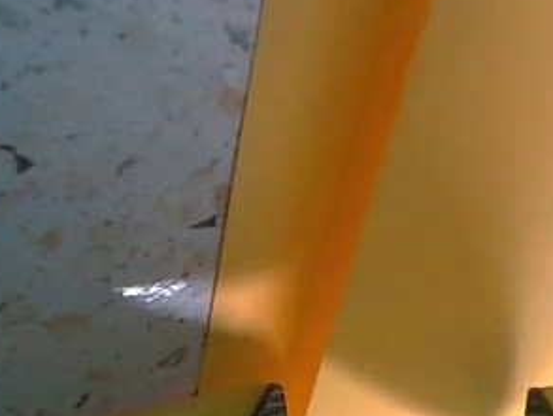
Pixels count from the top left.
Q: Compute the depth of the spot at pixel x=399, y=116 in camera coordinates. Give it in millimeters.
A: 89 millimeters
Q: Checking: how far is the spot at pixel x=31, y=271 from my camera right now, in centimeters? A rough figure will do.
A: 7 centimeters
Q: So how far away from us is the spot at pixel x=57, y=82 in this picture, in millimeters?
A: 65 millimeters
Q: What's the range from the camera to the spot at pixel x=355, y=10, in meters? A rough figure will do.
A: 0.08 meters
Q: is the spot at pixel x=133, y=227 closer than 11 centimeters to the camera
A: yes
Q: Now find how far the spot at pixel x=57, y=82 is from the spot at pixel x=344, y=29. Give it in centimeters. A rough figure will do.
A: 3 centimeters
